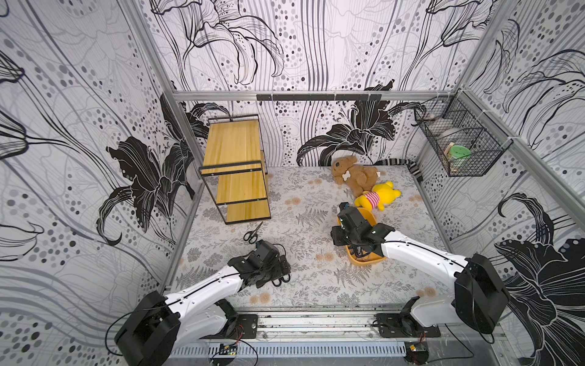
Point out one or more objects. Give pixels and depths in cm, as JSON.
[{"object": "brown teddy bear", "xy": [360, 179], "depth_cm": 103.4}, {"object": "striped plush tail", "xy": [414, 169], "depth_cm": 123.3}, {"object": "wooden two-tier shelf", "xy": [236, 180], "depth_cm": 94.9}, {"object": "green lidded container", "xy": [457, 151], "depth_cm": 80.9}]
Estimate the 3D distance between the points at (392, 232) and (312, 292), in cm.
40.7
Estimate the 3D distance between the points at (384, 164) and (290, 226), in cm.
64.6
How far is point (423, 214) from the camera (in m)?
1.042
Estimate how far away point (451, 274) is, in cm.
44.5
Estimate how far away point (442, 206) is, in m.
1.060
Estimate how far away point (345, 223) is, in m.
0.671
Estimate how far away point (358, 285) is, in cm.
84.4
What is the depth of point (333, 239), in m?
0.784
